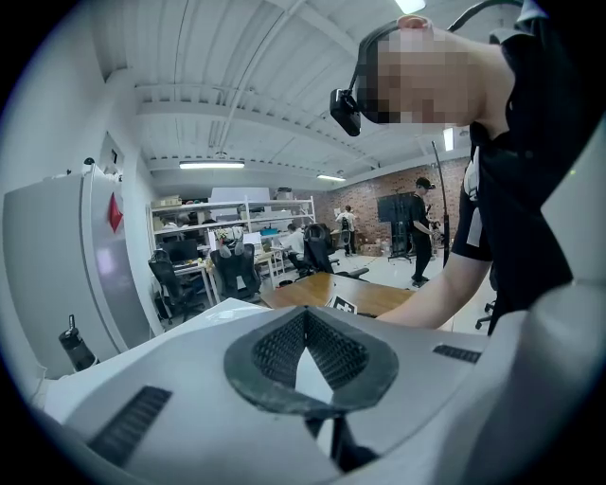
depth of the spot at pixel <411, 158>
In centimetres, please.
I'd estimate 347.5 centimetres.

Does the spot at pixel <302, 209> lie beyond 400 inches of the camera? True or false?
false

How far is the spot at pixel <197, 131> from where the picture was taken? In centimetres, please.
The spot at pixel <197, 131> sits about 164.5 centimetres away.

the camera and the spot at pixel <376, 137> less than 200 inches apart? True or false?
true

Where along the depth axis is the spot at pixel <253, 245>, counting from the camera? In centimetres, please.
172.0 centimetres or so.

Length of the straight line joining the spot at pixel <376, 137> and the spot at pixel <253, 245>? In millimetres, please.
Best guess: 3302 millimetres.

